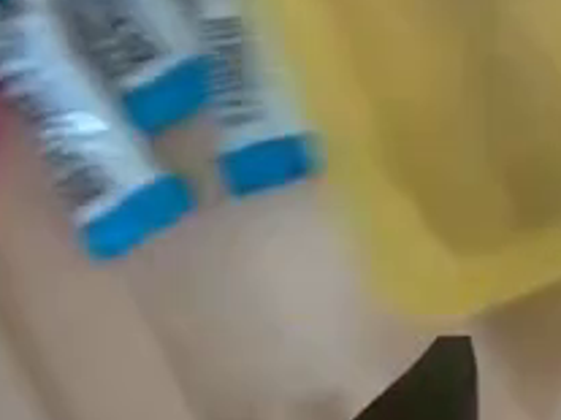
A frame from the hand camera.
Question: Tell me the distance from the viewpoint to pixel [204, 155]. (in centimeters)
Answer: 27.6 cm

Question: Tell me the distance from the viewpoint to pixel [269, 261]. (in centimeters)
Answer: 27.2 cm

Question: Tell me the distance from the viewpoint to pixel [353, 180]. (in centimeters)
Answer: 26.6 cm

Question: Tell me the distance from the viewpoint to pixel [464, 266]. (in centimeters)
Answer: 25.8 cm

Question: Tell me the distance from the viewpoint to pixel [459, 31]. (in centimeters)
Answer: 25.9 cm

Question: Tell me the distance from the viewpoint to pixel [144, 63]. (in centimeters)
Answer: 27.0 cm

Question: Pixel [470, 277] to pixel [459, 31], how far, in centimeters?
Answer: 7.3 cm

